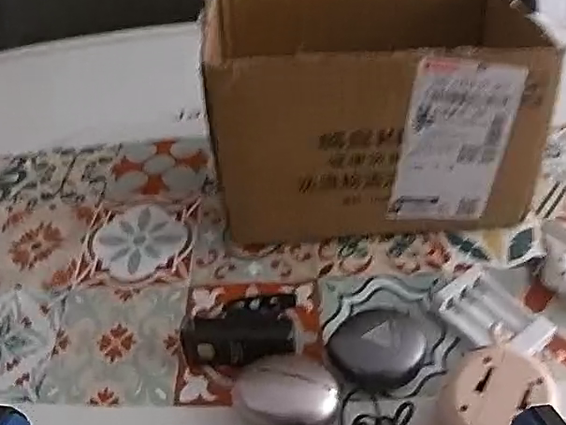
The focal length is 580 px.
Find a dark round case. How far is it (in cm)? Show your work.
Pixel: (375, 350)
Edge pixels: (351, 386), (407, 312)
Apparent span = √((407 − 351)² + (386 − 312)²) = 93 px
Real span ≈ 5.8 cm
Distance from the camera = focal length × real span ÷ apparent span = 580 × 5.8 ÷ 93 = 36.2 cm
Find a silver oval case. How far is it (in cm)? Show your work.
Pixel: (286, 396)
Edge pixels: (230, 393), (341, 393)
Apparent span = 341 − 230 = 111 px
Real span ≈ 6.3 cm
Distance from the camera = focal length × real span ÷ apparent span = 580 × 6.3 ÷ 111 = 32.9 cm
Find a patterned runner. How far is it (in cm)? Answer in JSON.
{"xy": [89, 267], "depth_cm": 44.1}
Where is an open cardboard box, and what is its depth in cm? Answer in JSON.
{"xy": [375, 122], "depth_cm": 36.4}
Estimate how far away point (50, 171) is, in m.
0.541
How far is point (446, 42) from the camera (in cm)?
47.1
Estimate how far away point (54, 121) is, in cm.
61.5
